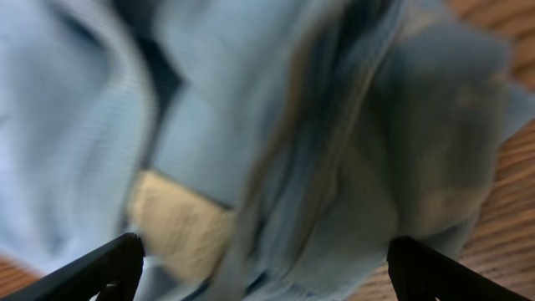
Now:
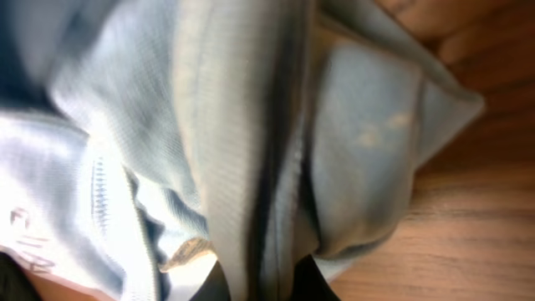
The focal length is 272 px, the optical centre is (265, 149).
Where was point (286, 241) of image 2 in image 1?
moved
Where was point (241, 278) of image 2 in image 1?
on the gripper
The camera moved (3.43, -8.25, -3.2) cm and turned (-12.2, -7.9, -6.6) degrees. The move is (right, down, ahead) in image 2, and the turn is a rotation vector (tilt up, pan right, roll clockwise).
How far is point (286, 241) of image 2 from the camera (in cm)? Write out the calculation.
Match in image 1: it moved, so can't triangulate
Depth by eye: about 7.5 cm
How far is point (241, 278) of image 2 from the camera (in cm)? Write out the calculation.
Match in image 1: it moves with the camera, so can't triangulate
Depth by eye: about 6.5 cm
